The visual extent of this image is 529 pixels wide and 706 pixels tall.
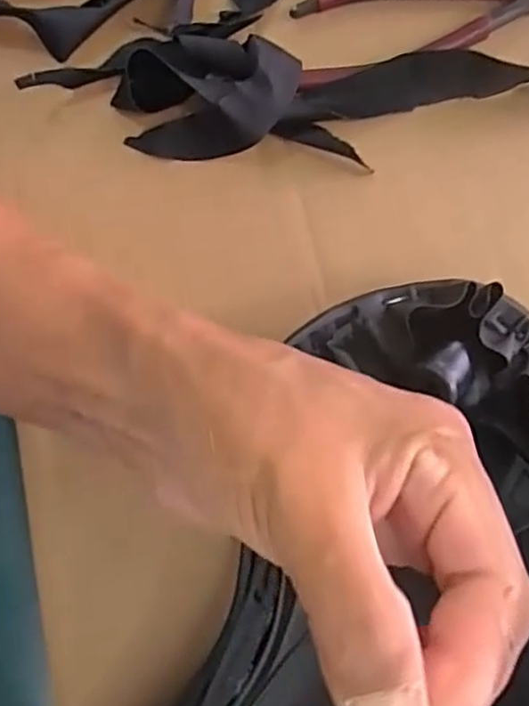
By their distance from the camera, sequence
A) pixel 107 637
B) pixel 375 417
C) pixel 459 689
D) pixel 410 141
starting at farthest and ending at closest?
pixel 410 141, pixel 107 637, pixel 375 417, pixel 459 689

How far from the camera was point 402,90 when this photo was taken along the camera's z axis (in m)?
0.291

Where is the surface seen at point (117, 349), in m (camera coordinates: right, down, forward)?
(-0.041, -0.003, 0.195)

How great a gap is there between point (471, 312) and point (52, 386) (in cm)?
13.3

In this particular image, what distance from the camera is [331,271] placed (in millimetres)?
280

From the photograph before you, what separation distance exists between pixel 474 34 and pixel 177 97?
14.2cm

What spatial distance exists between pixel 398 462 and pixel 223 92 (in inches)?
7.00

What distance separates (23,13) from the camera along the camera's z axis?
0.941ft

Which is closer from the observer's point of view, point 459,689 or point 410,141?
point 459,689

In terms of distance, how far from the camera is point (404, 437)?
17.4cm

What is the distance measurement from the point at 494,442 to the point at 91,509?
146 millimetres

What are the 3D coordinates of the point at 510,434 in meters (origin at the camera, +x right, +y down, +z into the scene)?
(0.081, 0.024, 0.227)

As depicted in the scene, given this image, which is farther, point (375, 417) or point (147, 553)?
point (147, 553)

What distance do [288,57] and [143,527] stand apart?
0.665ft

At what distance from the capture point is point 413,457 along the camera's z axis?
6.76 inches

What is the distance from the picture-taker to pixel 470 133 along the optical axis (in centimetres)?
29.6

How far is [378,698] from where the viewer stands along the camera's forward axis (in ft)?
0.478

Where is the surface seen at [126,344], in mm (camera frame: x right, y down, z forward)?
(-38, -4, 193)

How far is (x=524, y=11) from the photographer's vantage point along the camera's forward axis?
0.299 metres

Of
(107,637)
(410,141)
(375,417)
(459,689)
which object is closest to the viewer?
(459,689)

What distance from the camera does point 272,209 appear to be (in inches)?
11.18

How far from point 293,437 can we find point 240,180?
15.7 cm

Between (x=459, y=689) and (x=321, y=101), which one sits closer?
(x=459, y=689)
